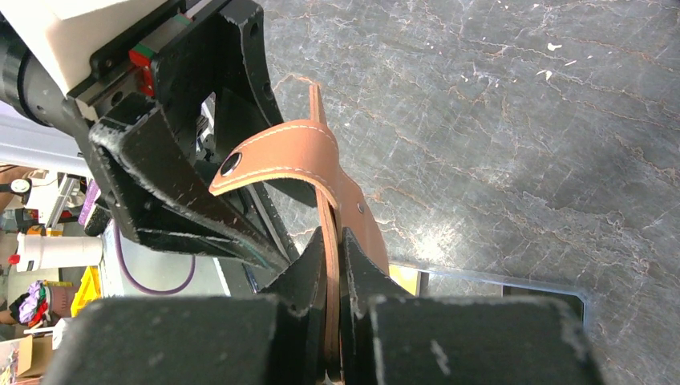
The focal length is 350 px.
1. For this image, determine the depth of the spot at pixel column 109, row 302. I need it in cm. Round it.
Approximately 3 cm.
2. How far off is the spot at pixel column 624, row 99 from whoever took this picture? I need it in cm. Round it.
It's about 26 cm away.
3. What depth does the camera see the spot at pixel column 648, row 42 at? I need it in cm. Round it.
Maybe 26 cm.
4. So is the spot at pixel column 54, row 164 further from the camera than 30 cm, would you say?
Yes
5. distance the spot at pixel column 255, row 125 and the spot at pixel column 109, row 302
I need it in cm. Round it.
Approximately 16 cm.
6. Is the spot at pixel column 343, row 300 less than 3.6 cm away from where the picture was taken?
No
